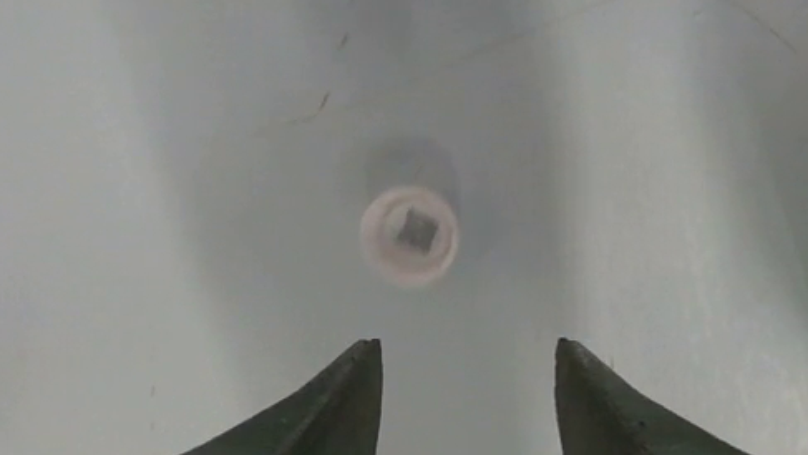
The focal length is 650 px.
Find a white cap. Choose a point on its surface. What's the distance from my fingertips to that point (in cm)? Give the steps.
Where the fingertips would meet: pixel (466, 353), depth ≈ 14.9 cm
White cap: pixel (410, 233), depth ≈ 21.2 cm
Forward = object depth - fingertip depth = 21.2 - 14.9 = 6.3 cm
Right of the fingertips ≈ -1.9 cm
Down from the fingertips ≈ -3.2 cm
Total distance = √(forward² + right² + down²) = √(6.3² + (-1.9)² + (-3.2)²) = 7.3 cm
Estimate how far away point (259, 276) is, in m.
0.23
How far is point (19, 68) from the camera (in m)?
0.23
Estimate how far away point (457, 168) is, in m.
0.20
